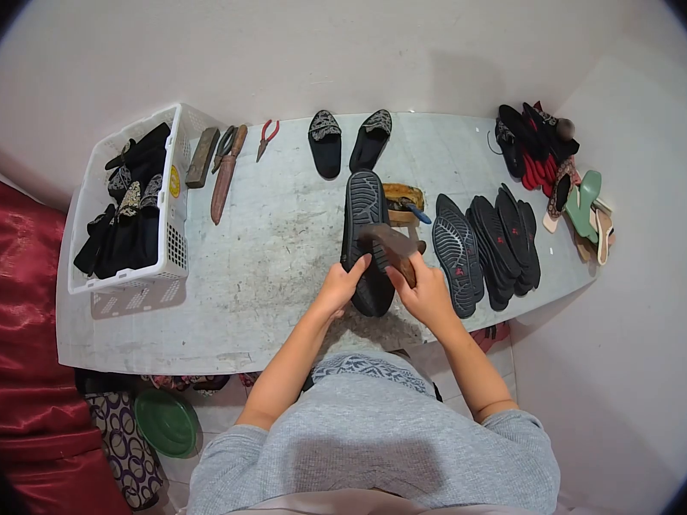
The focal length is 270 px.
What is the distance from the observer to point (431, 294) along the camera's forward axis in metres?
0.335

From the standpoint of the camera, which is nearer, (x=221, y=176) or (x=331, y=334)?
(x=331, y=334)

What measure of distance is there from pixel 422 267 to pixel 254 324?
15.11 inches

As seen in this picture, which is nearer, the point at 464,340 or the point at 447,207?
the point at 464,340

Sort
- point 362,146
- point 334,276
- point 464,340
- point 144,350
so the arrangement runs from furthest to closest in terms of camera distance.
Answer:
1. point 362,146
2. point 144,350
3. point 334,276
4. point 464,340

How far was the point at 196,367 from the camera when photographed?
49.6cm

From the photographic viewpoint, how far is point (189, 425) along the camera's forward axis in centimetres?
104.6

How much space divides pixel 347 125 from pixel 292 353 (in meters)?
0.631

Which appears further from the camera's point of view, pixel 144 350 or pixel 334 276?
pixel 144 350

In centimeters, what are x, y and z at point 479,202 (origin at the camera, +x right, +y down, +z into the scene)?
(36.2, -14.5, 62.6)

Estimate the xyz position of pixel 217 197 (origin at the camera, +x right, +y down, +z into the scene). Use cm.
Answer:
(-31.9, -15.0, 60.6)

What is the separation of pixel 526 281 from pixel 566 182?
16.11 inches

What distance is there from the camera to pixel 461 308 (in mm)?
558

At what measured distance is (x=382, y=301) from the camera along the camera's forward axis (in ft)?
1.415

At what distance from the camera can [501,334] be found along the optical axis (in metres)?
1.244

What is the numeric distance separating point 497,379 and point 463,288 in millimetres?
280

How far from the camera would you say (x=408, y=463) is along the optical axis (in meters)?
0.177

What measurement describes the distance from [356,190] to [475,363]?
327 millimetres

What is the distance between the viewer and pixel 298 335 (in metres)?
0.377

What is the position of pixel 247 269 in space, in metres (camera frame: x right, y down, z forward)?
(-0.219, 0.027, 0.575)

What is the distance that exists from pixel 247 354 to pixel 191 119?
2.140 ft

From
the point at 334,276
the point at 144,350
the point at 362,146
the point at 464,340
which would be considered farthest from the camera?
the point at 362,146

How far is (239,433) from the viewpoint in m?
0.250
